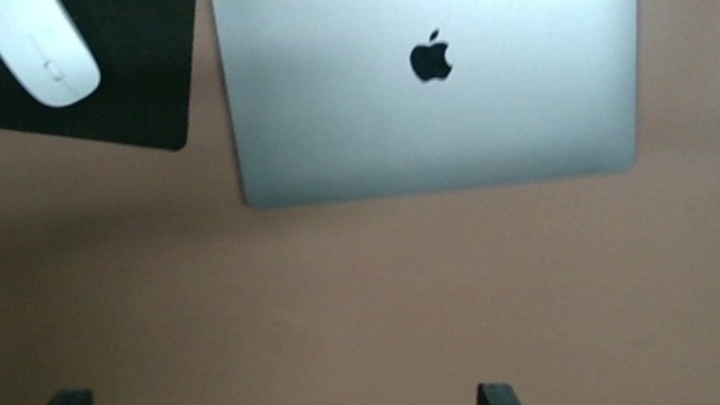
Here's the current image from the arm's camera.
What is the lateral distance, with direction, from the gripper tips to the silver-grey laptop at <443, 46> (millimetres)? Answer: right 93
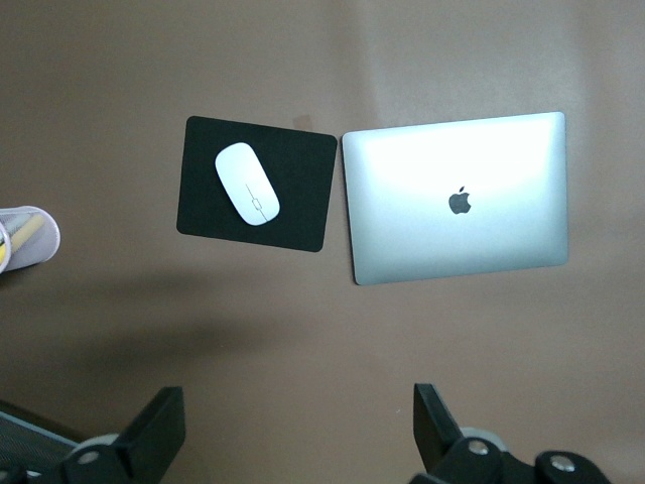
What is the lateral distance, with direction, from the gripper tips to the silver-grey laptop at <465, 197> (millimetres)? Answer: right 201
